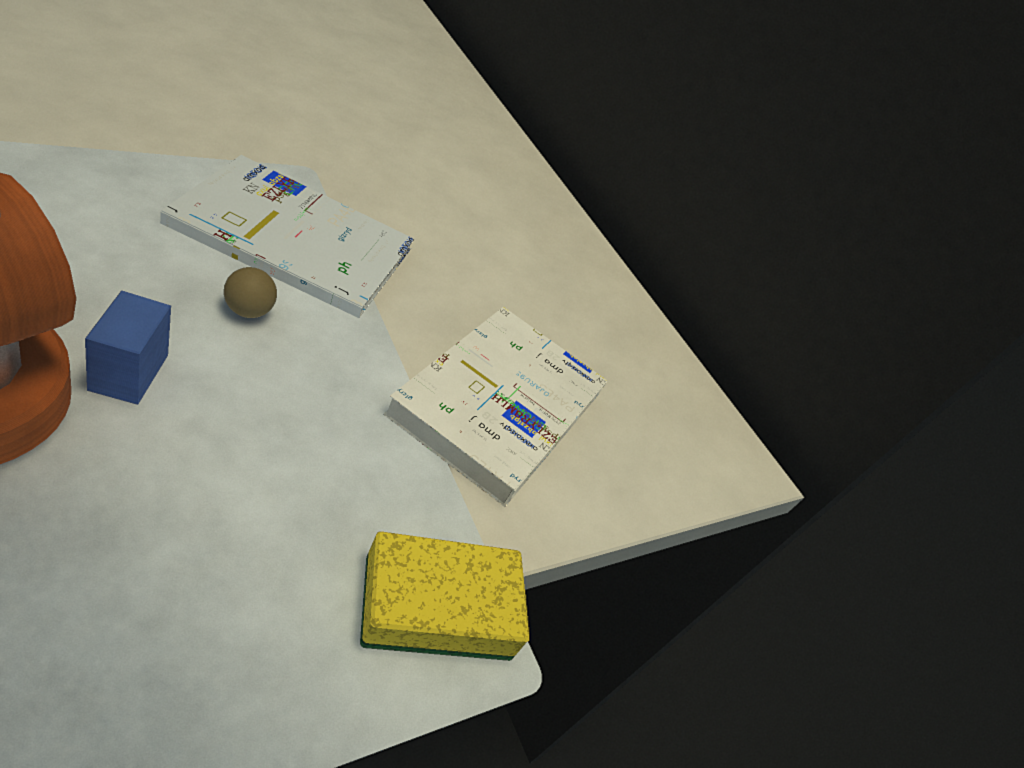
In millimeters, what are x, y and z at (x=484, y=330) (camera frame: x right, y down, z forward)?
(-24, -47, 641)

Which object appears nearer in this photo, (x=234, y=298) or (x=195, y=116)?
(x=234, y=298)

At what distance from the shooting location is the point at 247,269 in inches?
22.08

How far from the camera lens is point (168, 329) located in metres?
0.50

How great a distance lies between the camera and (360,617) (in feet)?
1.46

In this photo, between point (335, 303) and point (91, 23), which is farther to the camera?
point (91, 23)

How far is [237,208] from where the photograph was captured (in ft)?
2.12

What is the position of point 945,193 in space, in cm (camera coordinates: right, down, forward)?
(35.1, -15.4, 58.7)

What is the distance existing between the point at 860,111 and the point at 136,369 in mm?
620

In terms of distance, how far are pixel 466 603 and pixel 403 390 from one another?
0.18 m

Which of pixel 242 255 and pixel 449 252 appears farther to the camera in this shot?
pixel 449 252

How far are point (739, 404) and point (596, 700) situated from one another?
51.9 cm

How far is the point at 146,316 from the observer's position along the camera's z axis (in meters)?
0.48

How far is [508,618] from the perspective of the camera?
44.6 centimetres

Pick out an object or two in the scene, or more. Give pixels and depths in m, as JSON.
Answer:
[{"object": "sponge", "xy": [443, 598], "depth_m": 0.440}, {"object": "block", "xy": [127, 347], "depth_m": 0.455}]

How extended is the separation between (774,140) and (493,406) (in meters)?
0.40

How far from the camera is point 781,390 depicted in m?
0.73

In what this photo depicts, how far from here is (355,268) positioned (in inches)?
25.59
